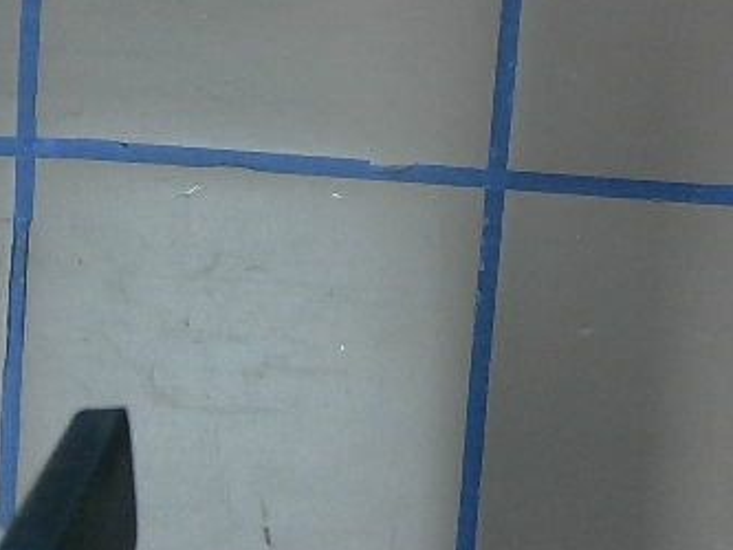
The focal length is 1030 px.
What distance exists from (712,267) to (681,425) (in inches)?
3.22

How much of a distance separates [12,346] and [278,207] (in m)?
0.157

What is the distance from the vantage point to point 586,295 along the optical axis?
521 mm

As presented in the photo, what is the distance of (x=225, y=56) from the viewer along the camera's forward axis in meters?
0.511

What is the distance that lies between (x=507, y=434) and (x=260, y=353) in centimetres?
13.2

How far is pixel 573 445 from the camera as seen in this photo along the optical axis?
0.533m

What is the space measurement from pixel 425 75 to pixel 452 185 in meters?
0.057

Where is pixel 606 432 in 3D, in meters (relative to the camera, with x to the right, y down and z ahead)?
(0.121, 0.079, 0.531)

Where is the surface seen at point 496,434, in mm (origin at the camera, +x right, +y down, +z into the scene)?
(66, 81, 534)

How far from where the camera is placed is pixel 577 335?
1.720 feet

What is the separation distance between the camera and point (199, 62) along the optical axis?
513 millimetres

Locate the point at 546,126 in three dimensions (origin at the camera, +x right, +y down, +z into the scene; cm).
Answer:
(9.0, -7.4, 50.8)

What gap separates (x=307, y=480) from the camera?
543 millimetres

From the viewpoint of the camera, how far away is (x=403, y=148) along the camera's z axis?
514 millimetres

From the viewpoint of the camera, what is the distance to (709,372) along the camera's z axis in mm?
523

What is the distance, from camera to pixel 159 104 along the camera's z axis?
517mm

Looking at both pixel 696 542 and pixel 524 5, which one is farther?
pixel 696 542

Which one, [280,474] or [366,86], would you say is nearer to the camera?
[366,86]

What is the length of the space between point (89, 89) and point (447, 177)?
7.38 inches

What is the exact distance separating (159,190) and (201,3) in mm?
97
